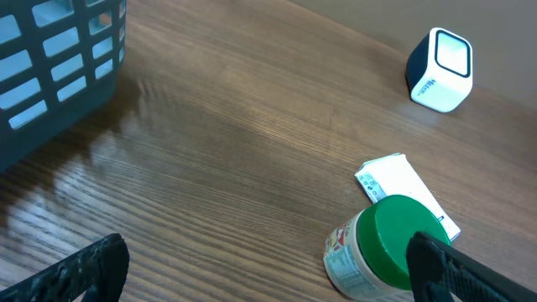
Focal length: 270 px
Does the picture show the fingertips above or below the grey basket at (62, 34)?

The fingertips appear below the grey basket at (62, 34) in the picture.

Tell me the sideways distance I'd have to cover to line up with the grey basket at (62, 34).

5.3 inches to the left to line up with the grey basket.

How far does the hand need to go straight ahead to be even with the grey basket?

Roughly 4.7 inches.

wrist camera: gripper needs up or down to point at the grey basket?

The gripper should go up.

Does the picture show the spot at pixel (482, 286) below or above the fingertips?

The spot at pixel (482, 286) appears below the fingertips in the picture.

